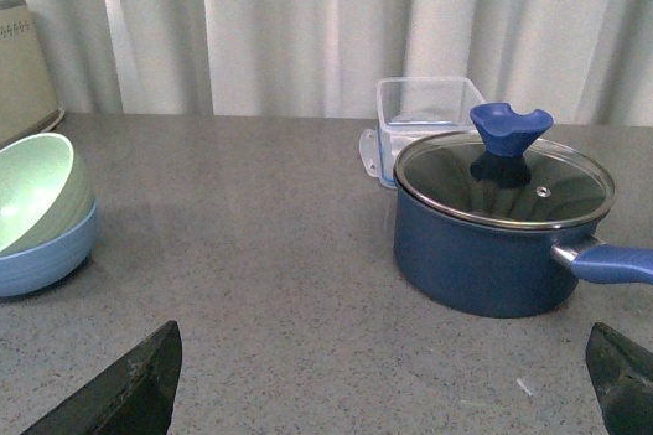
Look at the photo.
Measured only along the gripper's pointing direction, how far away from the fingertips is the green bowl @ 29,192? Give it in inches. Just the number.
12.6
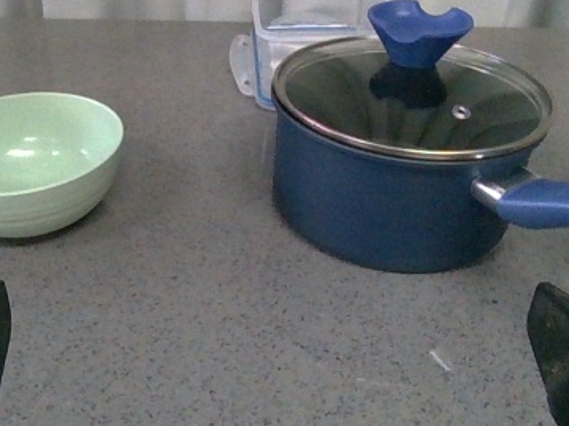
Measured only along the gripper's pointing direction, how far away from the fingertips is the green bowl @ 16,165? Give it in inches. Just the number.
12.8
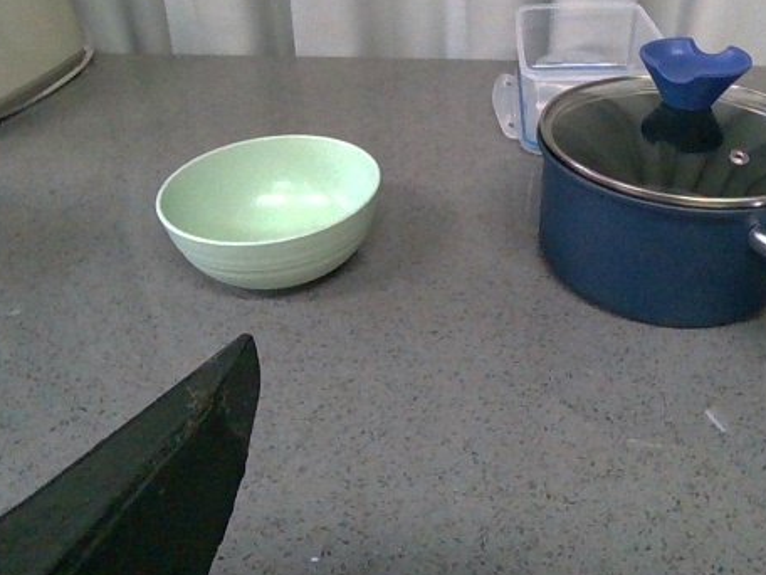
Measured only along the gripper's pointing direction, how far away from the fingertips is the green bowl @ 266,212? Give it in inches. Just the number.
12.7
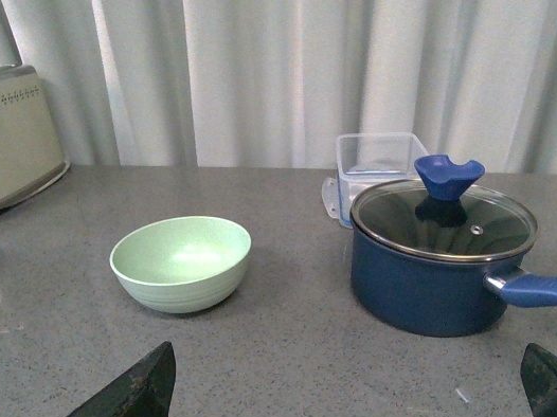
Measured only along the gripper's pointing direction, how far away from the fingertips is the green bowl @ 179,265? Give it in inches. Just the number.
12.8
